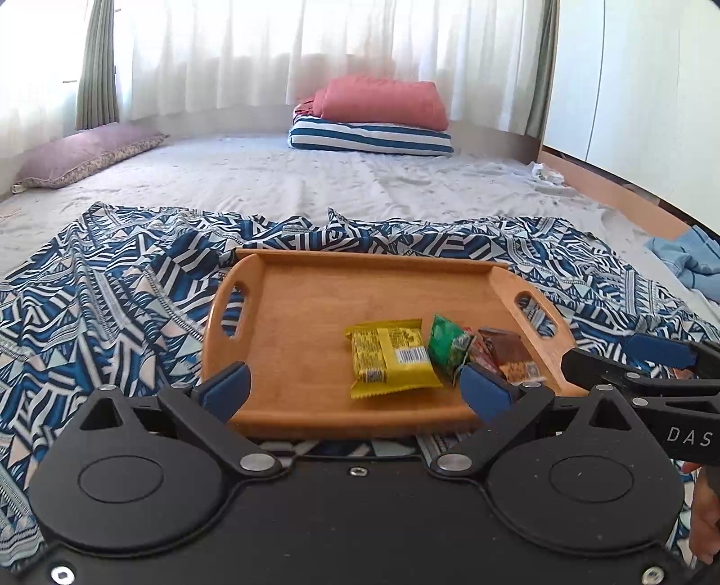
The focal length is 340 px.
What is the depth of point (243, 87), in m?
1.332
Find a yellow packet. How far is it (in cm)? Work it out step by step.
Location: (389, 359)
Endpoints: (352, 362), (426, 352)
Size in pixels = √((426 - 352)² + (362 - 352)²) = 75 px
Real size ≈ 6.5 cm
Distance from the camera = focal length · real size / size in pixels = 340 · 6.5 / 75 = 29.5 cm
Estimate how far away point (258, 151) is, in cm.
109.5
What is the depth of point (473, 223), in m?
0.628
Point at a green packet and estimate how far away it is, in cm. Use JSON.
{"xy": [448, 348], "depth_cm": 27.9}
